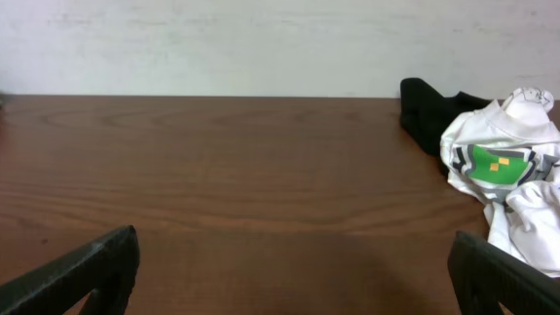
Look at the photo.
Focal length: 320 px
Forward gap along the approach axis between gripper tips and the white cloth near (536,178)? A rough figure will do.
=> 21 cm
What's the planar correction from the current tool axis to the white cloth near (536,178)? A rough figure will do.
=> right 25 cm, down 11 cm
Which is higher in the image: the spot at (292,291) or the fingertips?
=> the fingertips
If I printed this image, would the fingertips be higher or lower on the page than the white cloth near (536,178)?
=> lower
